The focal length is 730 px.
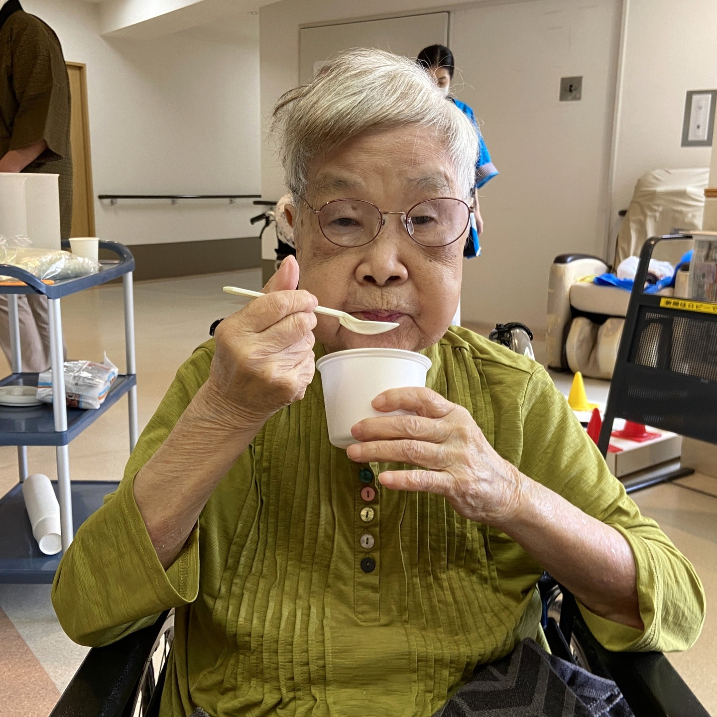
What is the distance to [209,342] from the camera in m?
1.14

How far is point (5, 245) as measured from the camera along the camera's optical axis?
2.14m

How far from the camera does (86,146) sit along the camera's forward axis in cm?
877

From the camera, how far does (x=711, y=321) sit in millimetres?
2494

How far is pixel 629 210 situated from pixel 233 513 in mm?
5325

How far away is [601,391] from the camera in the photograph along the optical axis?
4699mm

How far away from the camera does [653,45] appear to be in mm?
5605

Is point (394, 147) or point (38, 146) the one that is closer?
point (394, 147)

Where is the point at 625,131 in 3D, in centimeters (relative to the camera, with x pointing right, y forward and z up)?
(214, 587, 182)

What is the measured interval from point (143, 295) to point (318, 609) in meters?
7.88

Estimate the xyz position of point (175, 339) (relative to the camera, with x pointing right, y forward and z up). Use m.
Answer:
(-1.48, 5.91, 0.15)

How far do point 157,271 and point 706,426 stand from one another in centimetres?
839

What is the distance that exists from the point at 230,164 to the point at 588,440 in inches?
401

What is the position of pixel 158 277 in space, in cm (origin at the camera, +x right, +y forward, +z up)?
(-270, 988, 109)

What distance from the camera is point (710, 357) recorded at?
252 centimetres

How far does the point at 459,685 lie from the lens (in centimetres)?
101

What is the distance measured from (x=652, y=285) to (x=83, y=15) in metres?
7.34

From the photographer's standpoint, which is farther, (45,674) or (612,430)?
(612,430)

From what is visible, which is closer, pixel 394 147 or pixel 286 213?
pixel 394 147

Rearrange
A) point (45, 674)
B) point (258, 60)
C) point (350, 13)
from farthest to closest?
point (258, 60) → point (350, 13) → point (45, 674)

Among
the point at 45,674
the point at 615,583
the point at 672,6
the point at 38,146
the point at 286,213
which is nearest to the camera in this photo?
the point at 615,583

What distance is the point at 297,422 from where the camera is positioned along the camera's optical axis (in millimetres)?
1107

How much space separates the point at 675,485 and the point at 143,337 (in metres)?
4.25
